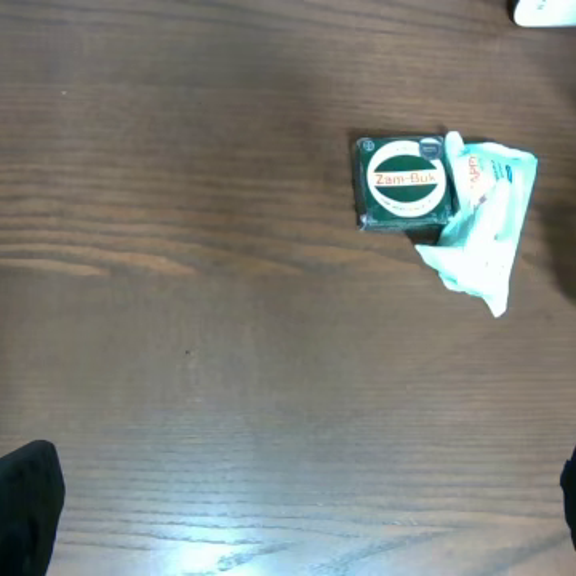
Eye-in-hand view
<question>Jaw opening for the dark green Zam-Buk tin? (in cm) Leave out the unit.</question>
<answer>6.5</answer>
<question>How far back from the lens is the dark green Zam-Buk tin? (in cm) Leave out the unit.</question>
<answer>36.1</answer>
